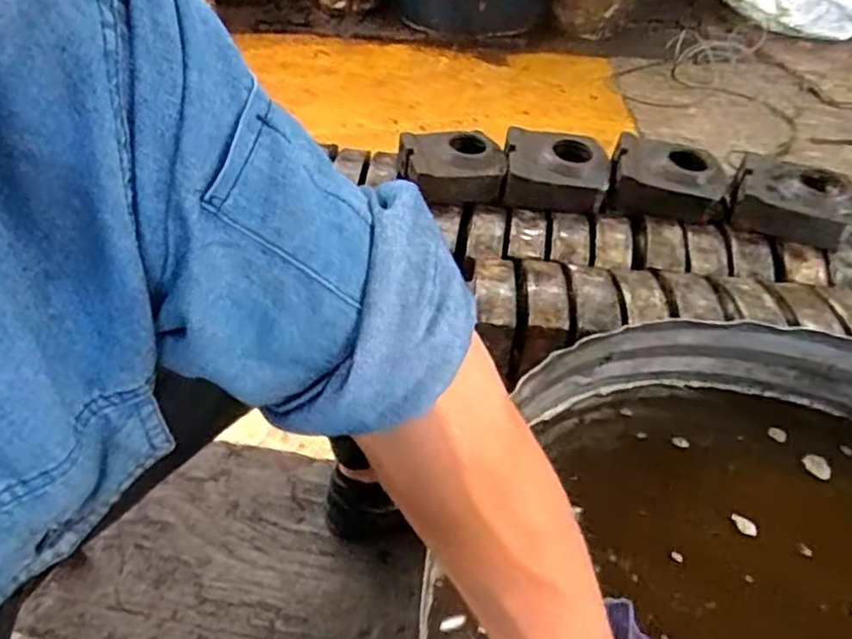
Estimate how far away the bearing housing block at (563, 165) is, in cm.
122.1
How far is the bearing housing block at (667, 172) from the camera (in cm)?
121.6
